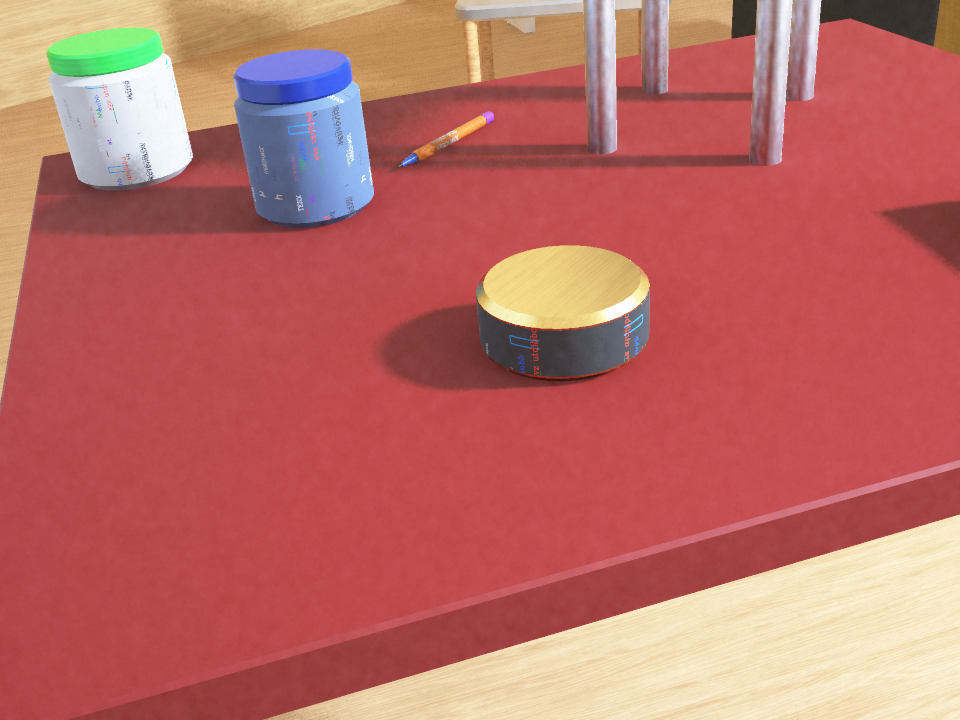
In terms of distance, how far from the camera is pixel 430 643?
38.0 centimetres

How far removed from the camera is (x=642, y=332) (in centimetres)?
50.3

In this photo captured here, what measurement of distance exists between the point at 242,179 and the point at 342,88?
0.152 meters

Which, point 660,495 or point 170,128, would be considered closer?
point 660,495

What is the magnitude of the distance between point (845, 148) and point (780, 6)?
121 millimetres

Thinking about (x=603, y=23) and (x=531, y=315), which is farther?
(x=603, y=23)

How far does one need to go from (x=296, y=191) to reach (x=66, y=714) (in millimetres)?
388

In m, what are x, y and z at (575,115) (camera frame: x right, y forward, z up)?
(0.076, 0.833, 0.195)

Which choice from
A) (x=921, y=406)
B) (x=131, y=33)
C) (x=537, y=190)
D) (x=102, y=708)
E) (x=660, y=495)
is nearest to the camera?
(x=102, y=708)

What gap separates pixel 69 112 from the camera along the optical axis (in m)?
0.741

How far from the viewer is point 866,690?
3.756 ft

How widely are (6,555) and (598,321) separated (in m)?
0.270

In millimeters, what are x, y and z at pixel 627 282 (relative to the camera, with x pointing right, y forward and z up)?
(71, 503, 37)

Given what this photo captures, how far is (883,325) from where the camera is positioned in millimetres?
517

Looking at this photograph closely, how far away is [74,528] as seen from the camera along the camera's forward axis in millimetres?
431

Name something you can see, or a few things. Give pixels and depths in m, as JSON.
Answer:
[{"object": "pen", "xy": [448, 139], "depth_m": 0.789}, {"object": "jar", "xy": [303, 137], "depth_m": 0.645}]

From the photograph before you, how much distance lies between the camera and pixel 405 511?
423 millimetres

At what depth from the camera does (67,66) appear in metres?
0.724
